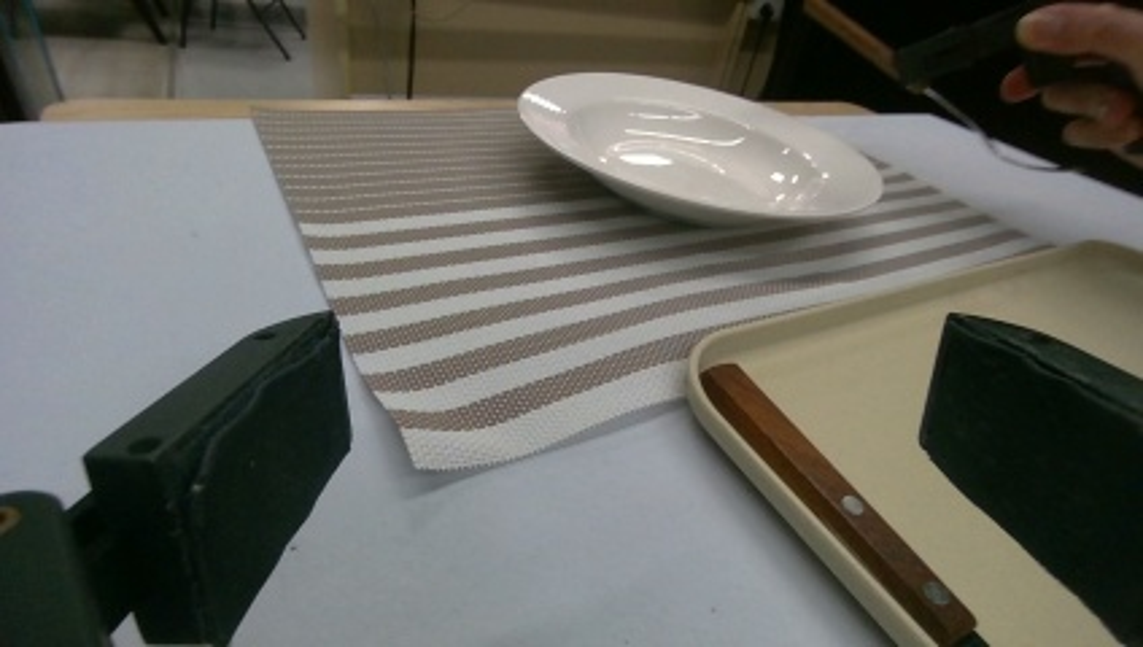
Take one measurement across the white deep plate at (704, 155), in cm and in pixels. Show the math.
True span ≈ 19.5 cm
Edge pixels: (519, 110), (875, 199)
Span in pixels = √((875 − 519)² + (199 − 110)²) = 367 px
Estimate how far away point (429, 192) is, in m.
0.30
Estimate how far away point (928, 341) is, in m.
0.26
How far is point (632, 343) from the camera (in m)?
0.22
